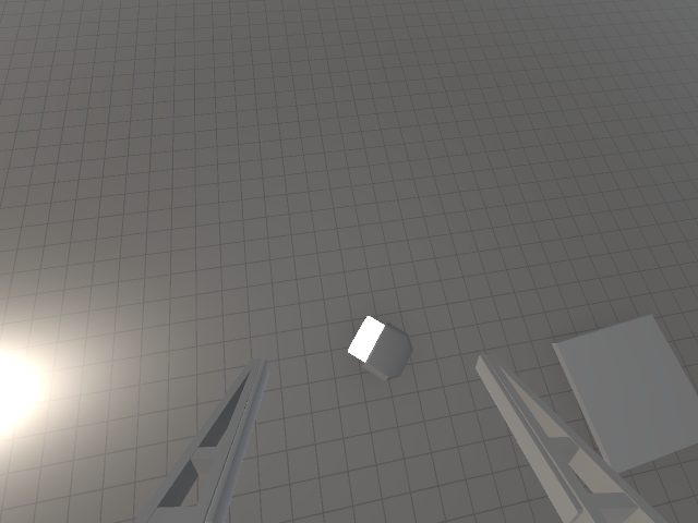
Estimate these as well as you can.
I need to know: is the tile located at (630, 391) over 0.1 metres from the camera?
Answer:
yes
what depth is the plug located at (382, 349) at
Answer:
approx. 0.137 metres
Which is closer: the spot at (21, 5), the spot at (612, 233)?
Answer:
the spot at (612, 233)
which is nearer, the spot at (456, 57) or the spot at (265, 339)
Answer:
the spot at (265, 339)
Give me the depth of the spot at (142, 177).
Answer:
approx. 0.175 metres
